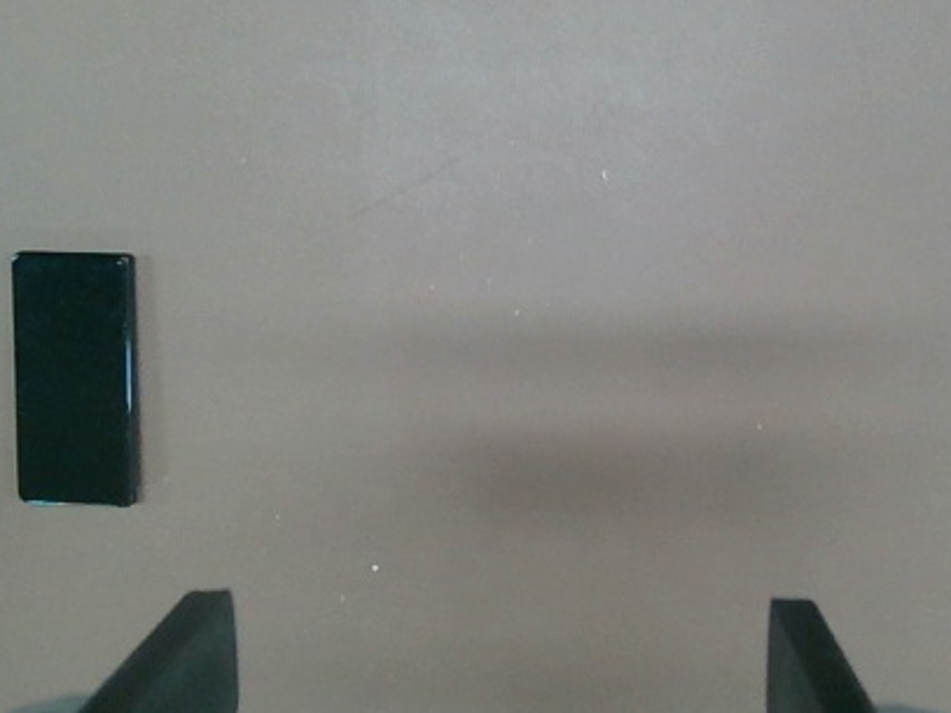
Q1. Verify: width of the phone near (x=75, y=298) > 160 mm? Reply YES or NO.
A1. NO

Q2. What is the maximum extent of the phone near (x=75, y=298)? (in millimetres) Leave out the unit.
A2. 155

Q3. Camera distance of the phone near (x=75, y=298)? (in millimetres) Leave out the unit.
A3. 545

